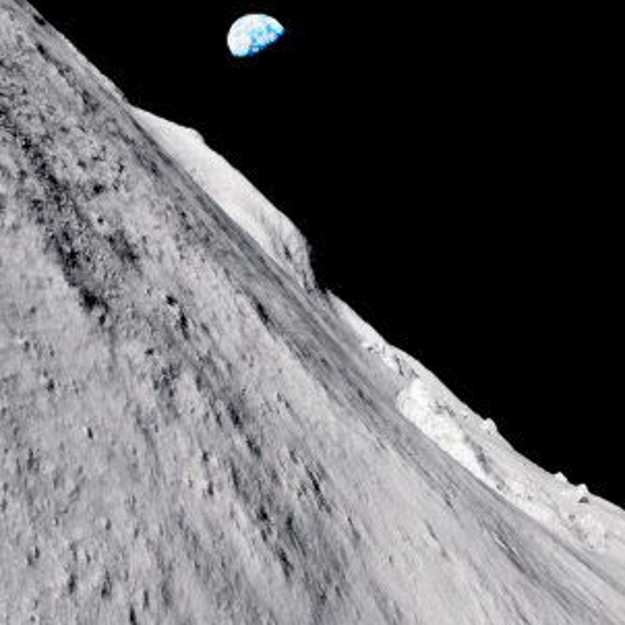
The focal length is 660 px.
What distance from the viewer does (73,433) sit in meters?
14.2

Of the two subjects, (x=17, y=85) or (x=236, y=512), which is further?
(x=17, y=85)

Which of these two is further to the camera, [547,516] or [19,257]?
[547,516]

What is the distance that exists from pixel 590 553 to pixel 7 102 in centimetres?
6852

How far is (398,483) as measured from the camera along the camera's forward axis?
103 feet

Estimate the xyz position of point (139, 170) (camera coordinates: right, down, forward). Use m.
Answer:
(-12.14, -10.40, 47.77)

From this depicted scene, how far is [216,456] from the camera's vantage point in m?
18.6

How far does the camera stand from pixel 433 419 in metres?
74.4

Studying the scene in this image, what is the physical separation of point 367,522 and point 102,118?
4229cm

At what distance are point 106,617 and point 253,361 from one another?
1799cm

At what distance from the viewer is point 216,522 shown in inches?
631

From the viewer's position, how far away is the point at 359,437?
32.9m

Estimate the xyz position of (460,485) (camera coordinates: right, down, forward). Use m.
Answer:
(9.88, 10.94, 44.44)

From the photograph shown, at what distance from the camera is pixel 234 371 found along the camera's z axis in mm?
25702

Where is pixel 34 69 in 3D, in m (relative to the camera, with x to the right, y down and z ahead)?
(-18.06, -16.15, 43.46)

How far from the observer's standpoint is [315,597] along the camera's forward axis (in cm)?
1703

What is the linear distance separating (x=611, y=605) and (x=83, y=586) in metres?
41.9

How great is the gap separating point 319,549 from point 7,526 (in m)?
10.0

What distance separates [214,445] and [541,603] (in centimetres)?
2101

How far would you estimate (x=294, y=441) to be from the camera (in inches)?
972

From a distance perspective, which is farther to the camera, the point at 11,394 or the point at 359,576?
the point at 359,576

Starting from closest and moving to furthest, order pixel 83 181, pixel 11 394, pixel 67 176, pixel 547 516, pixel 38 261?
pixel 11 394 → pixel 38 261 → pixel 67 176 → pixel 83 181 → pixel 547 516

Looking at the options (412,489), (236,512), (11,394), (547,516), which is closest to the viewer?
(11,394)
